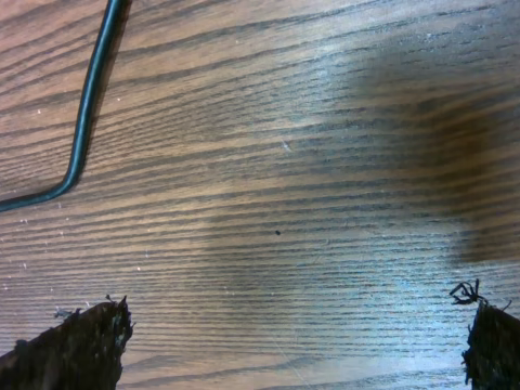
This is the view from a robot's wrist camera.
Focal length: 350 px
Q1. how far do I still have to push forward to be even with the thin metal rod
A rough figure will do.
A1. 7 cm.

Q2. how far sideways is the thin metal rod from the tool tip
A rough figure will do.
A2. Left: 13 cm.

